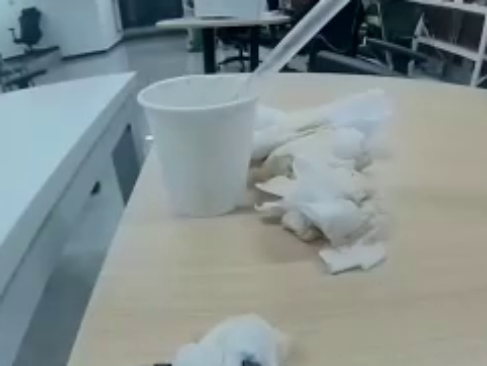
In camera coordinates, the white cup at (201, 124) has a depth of 0.146 m.
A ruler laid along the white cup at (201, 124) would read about 0.090 m.
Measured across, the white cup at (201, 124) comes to 0.052 m.
